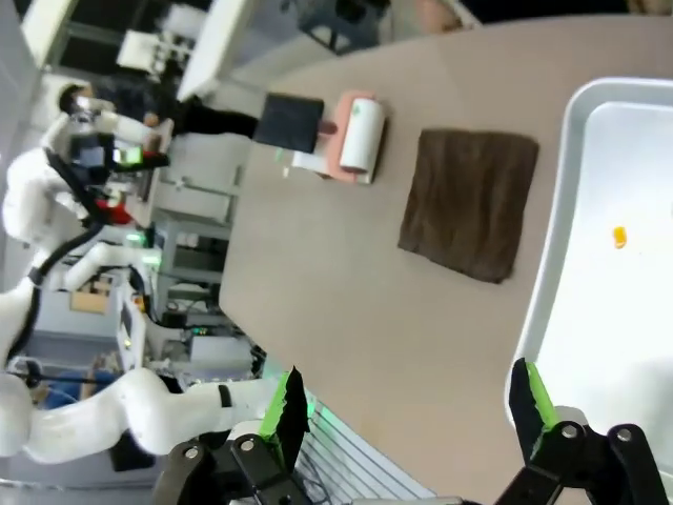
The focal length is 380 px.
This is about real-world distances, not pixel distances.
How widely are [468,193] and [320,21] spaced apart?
182.9 centimetres

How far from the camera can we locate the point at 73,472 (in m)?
2.408

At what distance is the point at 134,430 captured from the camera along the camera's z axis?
60.6 cm

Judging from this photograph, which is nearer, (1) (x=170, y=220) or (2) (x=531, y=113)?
(2) (x=531, y=113)

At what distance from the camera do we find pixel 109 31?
418.3cm

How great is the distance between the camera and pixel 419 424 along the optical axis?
427 millimetres

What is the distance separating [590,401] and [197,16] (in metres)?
4.676

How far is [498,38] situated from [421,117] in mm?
154

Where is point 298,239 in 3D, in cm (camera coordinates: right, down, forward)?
(-5.9, -4.4, 68.4)

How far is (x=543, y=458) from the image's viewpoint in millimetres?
70

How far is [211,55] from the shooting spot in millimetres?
1442

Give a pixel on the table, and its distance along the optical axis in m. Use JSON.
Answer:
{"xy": [347, 317], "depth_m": 0.553}

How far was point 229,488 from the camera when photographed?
8.7cm

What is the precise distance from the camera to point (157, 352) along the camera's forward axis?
2122 millimetres

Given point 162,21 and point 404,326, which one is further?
point 162,21

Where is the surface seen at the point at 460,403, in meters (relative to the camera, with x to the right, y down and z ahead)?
(0.142, 0.153, 0.388)

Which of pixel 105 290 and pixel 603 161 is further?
pixel 105 290

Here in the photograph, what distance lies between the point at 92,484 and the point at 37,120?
4737 mm
